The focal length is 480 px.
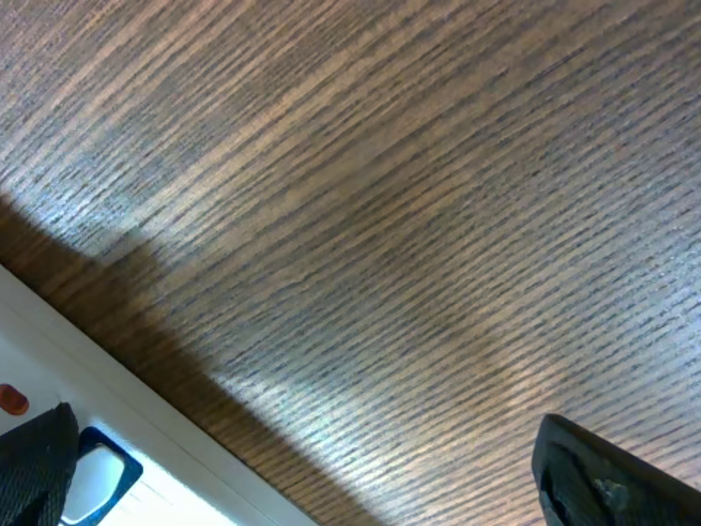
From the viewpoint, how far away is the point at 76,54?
0.292 ft

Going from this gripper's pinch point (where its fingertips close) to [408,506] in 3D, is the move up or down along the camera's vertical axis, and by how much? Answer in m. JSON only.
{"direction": "down", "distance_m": 0.025}

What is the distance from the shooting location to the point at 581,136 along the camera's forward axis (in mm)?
90

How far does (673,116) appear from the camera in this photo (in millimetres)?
88

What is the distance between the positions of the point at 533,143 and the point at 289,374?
0.070 meters

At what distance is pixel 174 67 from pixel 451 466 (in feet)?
0.348

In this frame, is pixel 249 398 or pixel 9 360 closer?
pixel 9 360

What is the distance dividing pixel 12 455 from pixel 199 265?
0.048 m

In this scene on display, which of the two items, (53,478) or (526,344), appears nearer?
(53,478)

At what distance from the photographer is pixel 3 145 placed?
95 millimetres

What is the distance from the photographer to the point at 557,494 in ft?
0.299

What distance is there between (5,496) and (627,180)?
119mm

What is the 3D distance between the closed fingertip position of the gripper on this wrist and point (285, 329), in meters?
0.023

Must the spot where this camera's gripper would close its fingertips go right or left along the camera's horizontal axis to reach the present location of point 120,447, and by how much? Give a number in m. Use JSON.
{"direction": "left", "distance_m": 0.039}

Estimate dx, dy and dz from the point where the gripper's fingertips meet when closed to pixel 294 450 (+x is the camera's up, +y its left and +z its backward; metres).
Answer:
(-0.011, 0.005, -0.020)

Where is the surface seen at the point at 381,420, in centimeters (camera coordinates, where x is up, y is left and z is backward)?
(-3.6, -0.7, -11.0)

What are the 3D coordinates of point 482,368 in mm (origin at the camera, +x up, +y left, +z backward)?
(-23, -28, -105)

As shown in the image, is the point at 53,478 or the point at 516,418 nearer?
the point at 53,478

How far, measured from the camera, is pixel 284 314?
0.104 metres

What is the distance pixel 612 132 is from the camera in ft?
0.293

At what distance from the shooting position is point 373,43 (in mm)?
86

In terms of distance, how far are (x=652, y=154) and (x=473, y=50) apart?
3.7cm

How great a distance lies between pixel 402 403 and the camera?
10.9 cm

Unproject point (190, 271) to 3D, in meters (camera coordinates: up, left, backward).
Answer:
(-0.002, 0.035, -0.102)

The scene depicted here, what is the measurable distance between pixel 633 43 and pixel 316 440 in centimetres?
10.2
